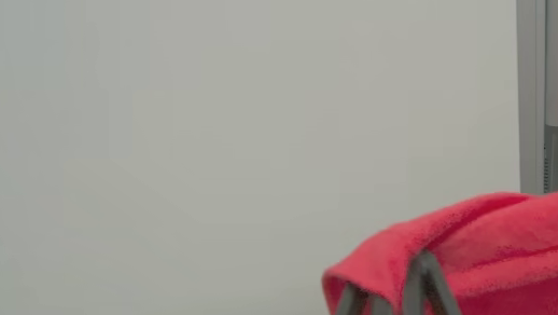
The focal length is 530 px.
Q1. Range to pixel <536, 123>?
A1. 49.3 cm

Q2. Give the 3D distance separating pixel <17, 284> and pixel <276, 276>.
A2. 21.0 cm

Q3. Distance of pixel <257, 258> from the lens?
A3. 50.3 cm

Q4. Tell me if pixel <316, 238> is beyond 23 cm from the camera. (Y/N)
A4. Y

